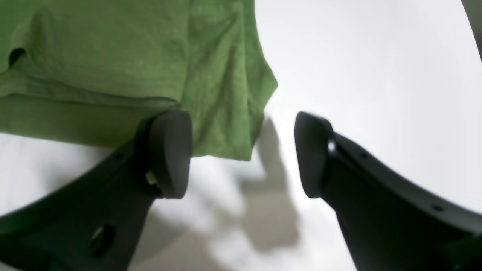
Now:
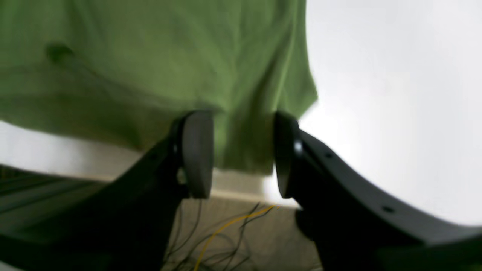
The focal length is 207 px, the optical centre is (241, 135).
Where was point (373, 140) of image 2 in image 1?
out of view
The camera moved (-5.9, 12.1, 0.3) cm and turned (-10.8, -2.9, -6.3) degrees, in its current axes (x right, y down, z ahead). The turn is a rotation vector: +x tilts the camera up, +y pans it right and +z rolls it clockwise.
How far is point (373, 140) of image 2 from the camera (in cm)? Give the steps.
In image 1: out of view, so can't triangulate
Estimated depth ≈ 18.0 cm
